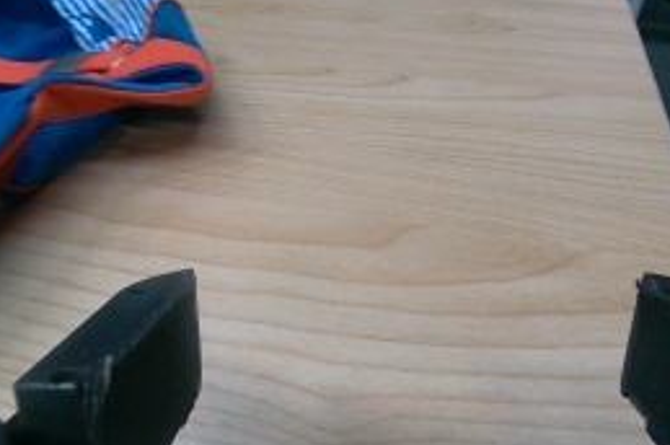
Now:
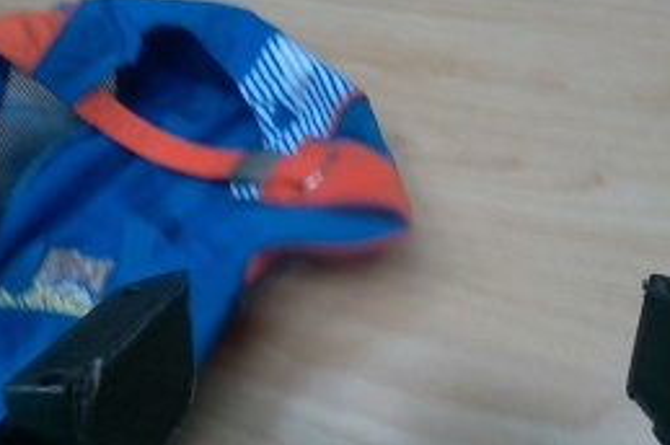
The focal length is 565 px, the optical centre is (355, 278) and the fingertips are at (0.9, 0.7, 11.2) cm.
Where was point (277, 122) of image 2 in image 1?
[94, 35]
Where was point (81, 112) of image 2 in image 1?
out of view
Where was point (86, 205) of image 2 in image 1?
out of view
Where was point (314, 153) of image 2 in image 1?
[124, 48]
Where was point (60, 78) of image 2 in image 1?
out of view
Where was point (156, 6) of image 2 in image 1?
out of view
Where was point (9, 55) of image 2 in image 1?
out of view
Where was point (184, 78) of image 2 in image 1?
[7, 17]
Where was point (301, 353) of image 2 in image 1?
[110, 216]
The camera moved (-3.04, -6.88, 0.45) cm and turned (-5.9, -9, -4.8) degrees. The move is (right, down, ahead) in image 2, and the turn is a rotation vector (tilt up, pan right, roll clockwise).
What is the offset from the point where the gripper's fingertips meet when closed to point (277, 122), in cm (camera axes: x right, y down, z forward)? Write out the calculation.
Same point in image 1: (94, 35)
Lens distortion: small
With the camera's turn undone = (94, 35) rotated by (5.9, 9, 4.8) degrees = (208, -39)
Shift in y = -39 − 122 = -161 px
Pixels from centre = -39 − 278 = -317 px
Depth = (focal length × move down − pixels from centre × move ahead) / shift = (565 × (-6.88) − (-317) × 0.45) / (-161) = (-3887.2 − (-142.65)) / (-161) = -3744.55 / (-161) = 23.3 cm
Right of the camera = (x − centre x) × depth / focal length = (277 − 355) × 23.3 / 565 = -3.2 cm
Down from the camera = (y − centre y) × depth / focal length = (122 − 278) × 23.3 / 565 = -6.4 cm
Offset = (right, down, depth) − fingertips = (-3.2, -6.4, 23.3) − (0.9, 0.7, 11.2) = (-4.1, -7.1, 12.1) cm
Between the fingers? no
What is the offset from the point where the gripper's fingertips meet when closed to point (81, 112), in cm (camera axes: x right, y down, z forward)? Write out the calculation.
Same point in image 1: out of view, so can't triangulate
Depth ≈ 22.8 cm
Right of the camera ≈ -11.2 cm
Down from the camera ≈ -6.8 cm
Offset = (right, down, depth) − fingertips = (-11.2, -6.8, 22.8) − (0.9, 0.7, 11.2) = (-12.1, -7.5, 11.6) cm
Between the fingers? no
